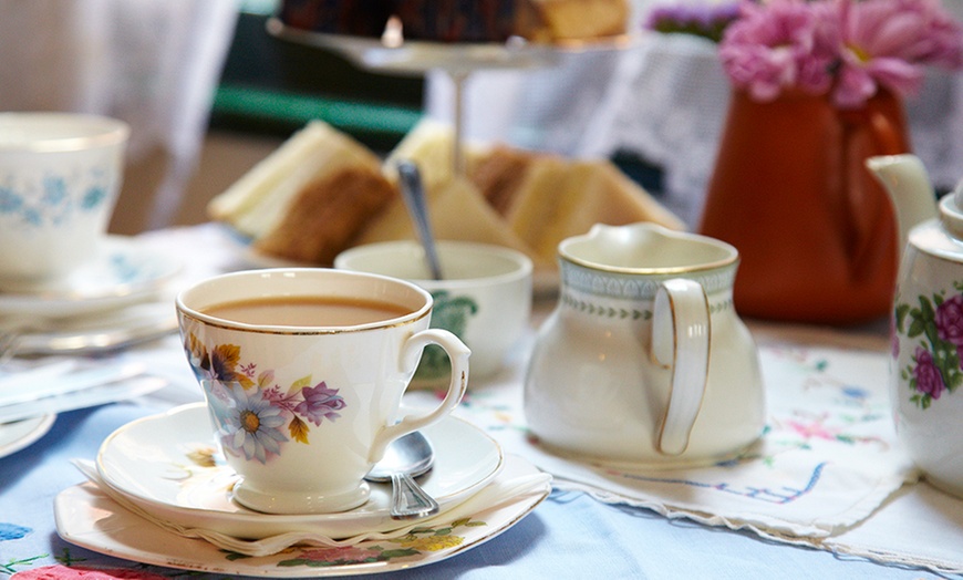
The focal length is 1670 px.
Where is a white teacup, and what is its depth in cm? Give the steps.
Position in the image: (310, 379)
Edges: (199, 381), (467, 370)
Apparent span = sqrt((467 - 199)^2 + (381 - 370)^2) = 268 px
Real span ≈ 9.4 cm
Distance from the camera = focal length * real span / apparent span = 1670 * 9.4 / 268 = 58.6 cm
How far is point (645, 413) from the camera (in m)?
0.648
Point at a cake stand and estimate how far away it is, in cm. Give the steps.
Position in the image: (443, 61)
Edges: (270, 31), (629, 44)
Apparent span = sqrt((629 - 270)^2 + (44 - 31)^2) = 359 px
Real span ≈ 19.1 cm
Distance from the camera = focal length * real span / apparent span = 1670 * 19.1 / 359 = 88.8 cm
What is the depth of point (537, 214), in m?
0.932
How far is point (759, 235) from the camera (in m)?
0.842
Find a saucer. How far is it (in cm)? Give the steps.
Position in the image: (204, 479)
Edges: (97, 469), (489, 479)
Apparent span = sqrt((489 - 97)^2 + (479 - 469)^2) = 392 px
Real span ≈ 14.1 cm
Distance from the camera = focal length * real span / apparent span = 1670 * 14.1 / 392 = 60.1 cm
